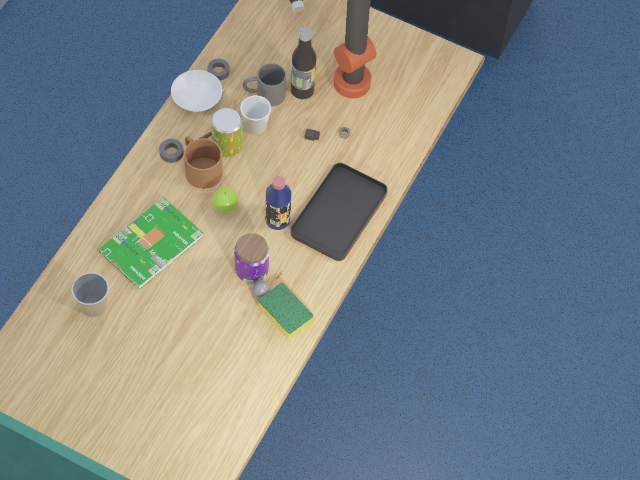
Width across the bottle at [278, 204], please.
Looks like 0.06 m.
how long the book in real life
Looks like 0.20 m.
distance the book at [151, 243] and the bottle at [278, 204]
Estimated: 0.32 m.
